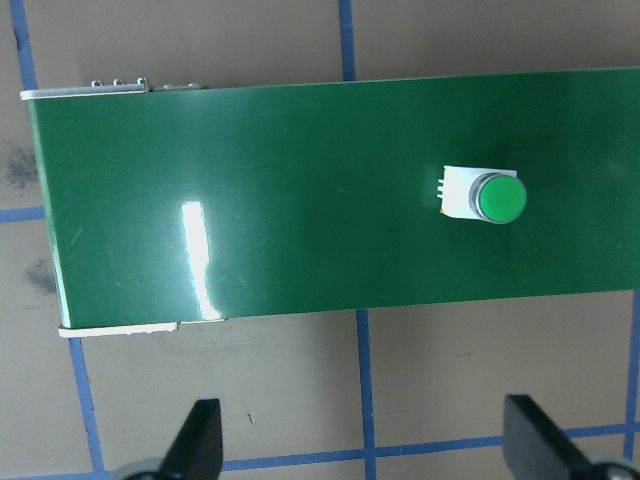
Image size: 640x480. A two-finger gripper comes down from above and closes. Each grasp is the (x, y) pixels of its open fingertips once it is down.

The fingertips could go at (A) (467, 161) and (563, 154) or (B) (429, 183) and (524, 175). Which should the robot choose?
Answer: B

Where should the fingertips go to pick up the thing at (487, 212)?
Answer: [[439, 154], [521, 218]]

